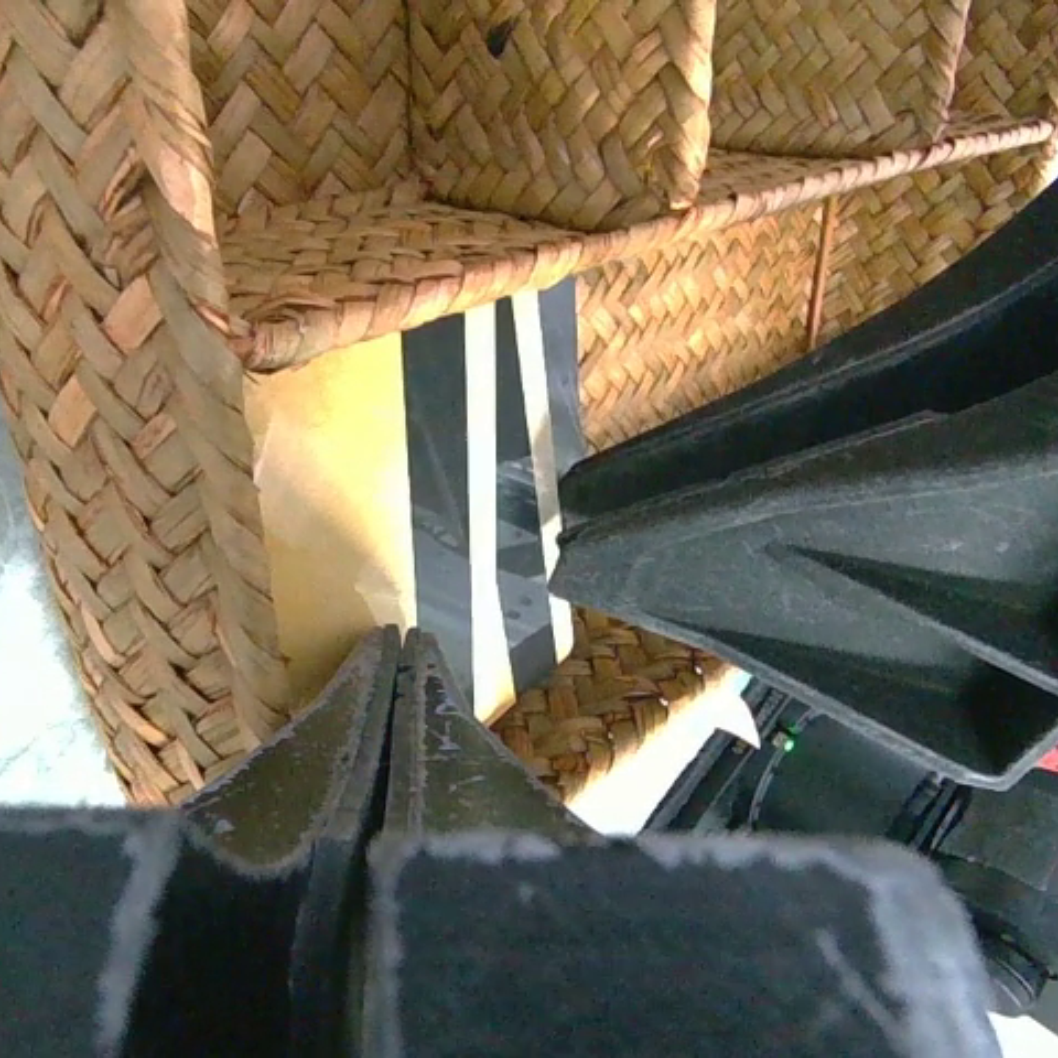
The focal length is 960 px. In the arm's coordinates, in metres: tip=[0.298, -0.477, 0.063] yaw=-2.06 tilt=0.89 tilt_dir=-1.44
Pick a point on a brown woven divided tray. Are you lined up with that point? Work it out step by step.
Brown woven divided tray: pixel (258, 177)
Spot straight below the gripper: (233, 555)
Gap right in the picture ≈ 0.009 m
Gap up in the picture ≈ 0.067 m
Picture right, in the arm's axes = (cos(yaw), sin(yaw)) = (cos(-2.06), sin(-2.06)) = (-0.470, -0.883)
Picture up, in the arm's axes = (-sin(yaw), cos(yaw)) = (0.883, -0.470)
Move = gap right · picture right + gap up · picture up = 0.009 · (-0.470, -0.883) + 0.067 · (0.883, -0.470) = (0.055, -0.039) m
Target = tip + move = (0.298, -0.477) + (0.055, -0.039) = (0.353, -0.516) m
Distance to move = √(0.055² + (-0.039)²) = 0.067 m
Lined up (within 0.02 m)? 0.067 ≥ 0.02, so no
